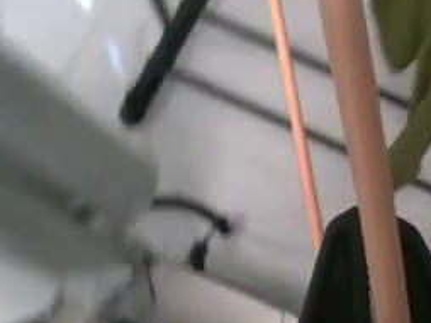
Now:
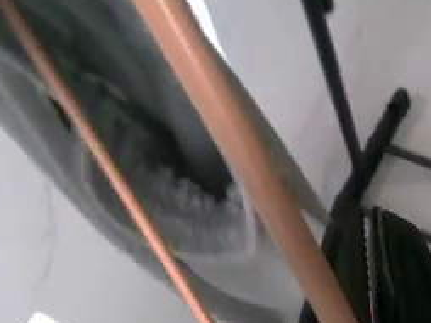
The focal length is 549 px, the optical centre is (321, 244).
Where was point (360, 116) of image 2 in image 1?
out of view
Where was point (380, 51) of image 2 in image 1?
out of view
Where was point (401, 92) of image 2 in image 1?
out of view
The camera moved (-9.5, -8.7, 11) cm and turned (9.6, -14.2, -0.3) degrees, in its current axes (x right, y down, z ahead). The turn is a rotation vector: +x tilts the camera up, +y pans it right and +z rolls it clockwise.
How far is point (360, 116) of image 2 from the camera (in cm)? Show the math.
Same point in image 1: out of view, so can't triangulate
Depth ≈ 119.0 cm
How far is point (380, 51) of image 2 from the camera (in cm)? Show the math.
Same point in image 1: out of view, so can't triangulate
Depth ≈ 123.6 cm
